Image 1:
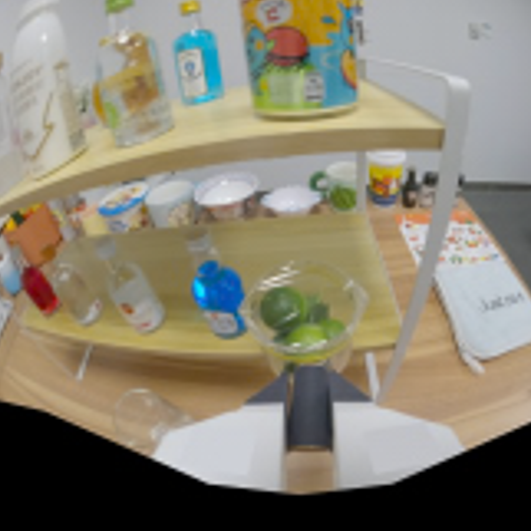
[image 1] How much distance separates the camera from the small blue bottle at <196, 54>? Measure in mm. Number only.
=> 177
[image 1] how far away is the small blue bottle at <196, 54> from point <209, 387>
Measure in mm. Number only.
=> 390
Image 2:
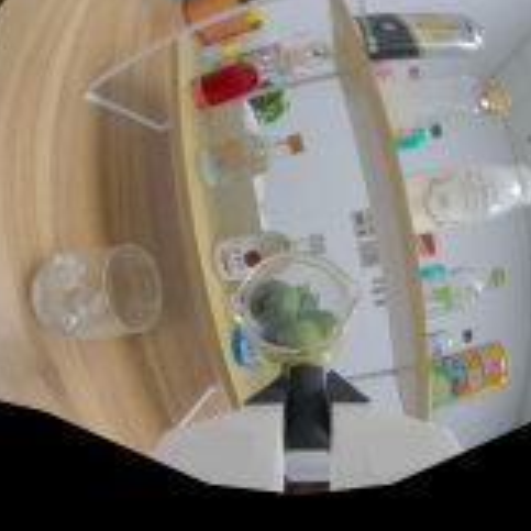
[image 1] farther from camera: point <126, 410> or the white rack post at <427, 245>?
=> point <126, 410>
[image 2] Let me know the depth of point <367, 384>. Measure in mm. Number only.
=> 2100
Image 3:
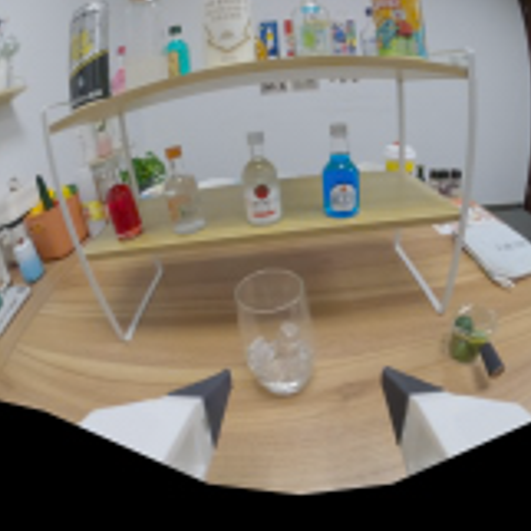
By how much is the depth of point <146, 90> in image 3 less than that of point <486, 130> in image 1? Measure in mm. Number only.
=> 1357
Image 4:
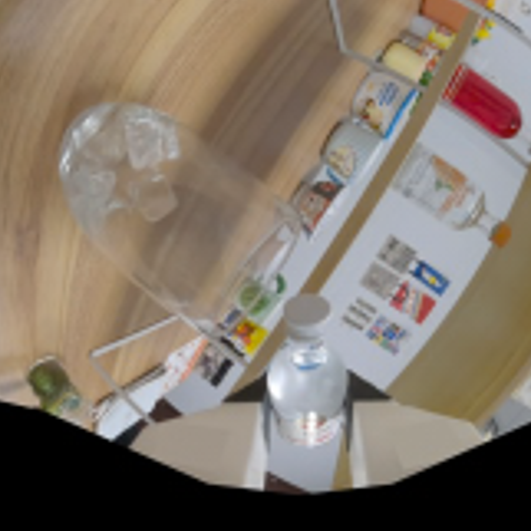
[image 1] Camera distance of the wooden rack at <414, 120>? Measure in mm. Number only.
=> 107
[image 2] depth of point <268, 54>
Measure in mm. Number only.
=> 593
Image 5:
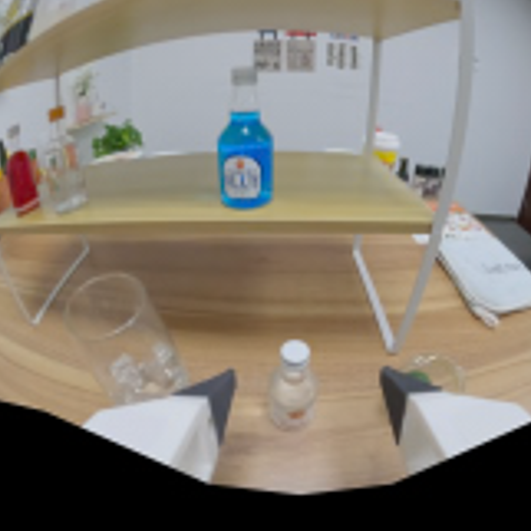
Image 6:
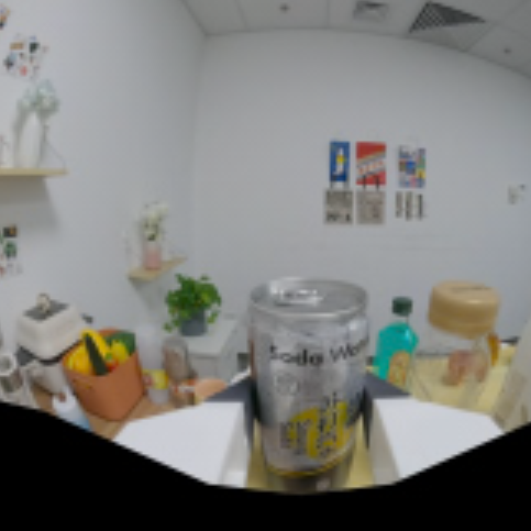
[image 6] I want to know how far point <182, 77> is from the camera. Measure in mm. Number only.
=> 1512
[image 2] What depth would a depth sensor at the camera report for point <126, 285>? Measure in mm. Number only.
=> 222
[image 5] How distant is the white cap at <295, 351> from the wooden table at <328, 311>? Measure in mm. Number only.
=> 173
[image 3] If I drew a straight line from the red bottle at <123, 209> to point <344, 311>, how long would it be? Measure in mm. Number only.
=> 327
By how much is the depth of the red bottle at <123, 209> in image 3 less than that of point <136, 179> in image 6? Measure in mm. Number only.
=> 958
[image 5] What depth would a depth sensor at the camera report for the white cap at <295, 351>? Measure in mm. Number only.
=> 176
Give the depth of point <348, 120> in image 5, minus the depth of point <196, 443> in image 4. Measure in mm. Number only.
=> 1674
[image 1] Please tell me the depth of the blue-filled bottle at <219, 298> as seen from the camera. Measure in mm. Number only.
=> 212
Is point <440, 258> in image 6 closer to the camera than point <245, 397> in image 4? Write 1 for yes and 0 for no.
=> 0
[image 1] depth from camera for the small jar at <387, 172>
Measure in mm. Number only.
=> 543
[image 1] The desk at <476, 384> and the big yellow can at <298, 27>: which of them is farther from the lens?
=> desk
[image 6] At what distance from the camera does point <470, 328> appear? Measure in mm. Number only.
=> 109
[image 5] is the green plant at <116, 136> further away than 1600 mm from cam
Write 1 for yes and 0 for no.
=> 0
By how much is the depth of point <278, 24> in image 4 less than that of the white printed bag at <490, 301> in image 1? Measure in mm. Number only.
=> 166
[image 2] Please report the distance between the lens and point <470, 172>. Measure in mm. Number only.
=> 187
